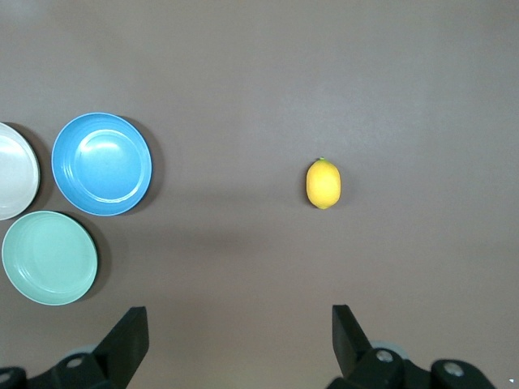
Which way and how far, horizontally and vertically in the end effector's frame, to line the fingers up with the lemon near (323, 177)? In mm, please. right 121 millimetres / up 46 millimetres
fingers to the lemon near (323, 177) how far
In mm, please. approx. 407 millimetres
